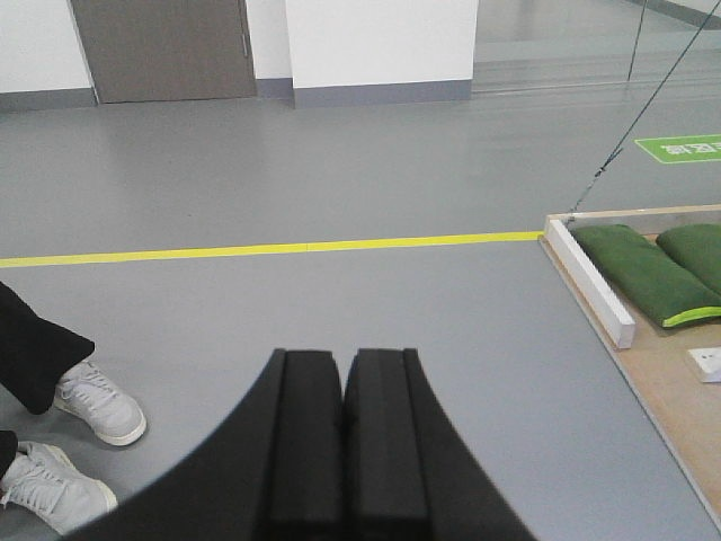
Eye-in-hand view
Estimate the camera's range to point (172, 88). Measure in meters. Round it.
3.2
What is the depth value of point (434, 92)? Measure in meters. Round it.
2.9
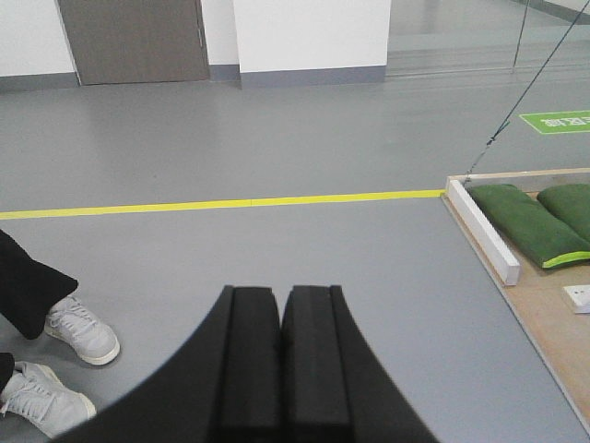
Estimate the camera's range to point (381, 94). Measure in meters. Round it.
2.8
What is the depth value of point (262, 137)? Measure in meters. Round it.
2.3
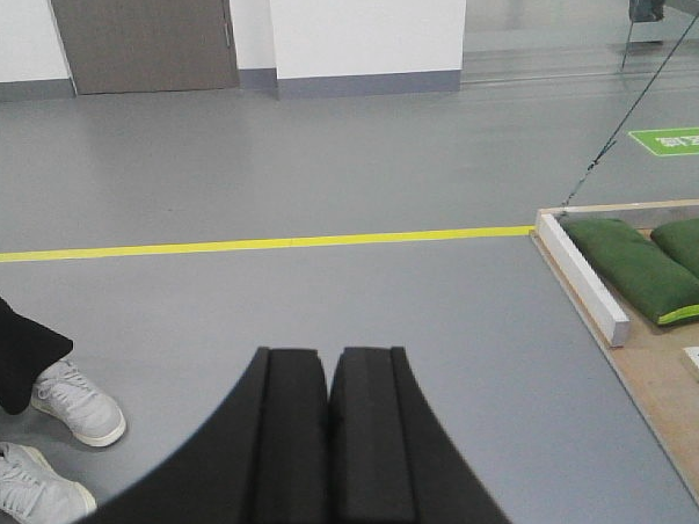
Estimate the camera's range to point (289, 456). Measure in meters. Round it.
0.1
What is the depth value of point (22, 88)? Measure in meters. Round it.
3.1
